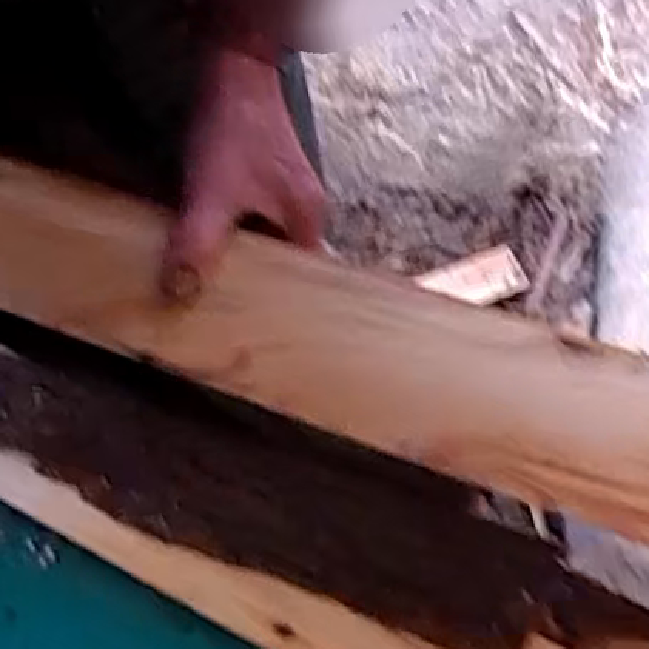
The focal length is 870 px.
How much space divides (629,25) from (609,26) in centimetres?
3.3

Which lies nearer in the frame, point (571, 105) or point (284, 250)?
point (284, 250)

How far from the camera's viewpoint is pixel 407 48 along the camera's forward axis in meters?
1.495

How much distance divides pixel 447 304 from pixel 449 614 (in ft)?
0.441

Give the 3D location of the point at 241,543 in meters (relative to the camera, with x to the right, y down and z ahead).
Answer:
(-0.039, 0.102, 0.412)

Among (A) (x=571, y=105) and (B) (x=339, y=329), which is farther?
(A) (x=571, y=105)

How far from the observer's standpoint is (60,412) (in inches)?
16.56

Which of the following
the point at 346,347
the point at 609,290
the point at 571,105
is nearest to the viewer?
the point at 346,347

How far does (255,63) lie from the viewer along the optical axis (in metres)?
0.422

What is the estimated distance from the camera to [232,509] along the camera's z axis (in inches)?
16.20

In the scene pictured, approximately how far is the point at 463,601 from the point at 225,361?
0.147 metres

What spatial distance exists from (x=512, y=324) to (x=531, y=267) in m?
0.980

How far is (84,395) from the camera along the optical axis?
41.9 centimetres

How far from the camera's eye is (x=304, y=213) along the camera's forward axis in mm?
438

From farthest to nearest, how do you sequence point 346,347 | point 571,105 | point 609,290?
1. point 571,105
2. point 609,290
3. point 346,347

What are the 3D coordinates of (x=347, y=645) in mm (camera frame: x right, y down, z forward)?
(11, 152, 421)

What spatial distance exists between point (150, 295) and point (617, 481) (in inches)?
8.74

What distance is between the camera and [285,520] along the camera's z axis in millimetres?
406

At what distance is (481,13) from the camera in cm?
153.0

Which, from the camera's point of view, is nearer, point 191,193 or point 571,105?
point 191,193

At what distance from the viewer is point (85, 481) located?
0.423 meters

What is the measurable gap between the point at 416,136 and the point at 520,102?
18.6cm

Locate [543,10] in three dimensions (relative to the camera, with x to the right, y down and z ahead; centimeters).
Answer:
(38.7, -55.7, 151.5)
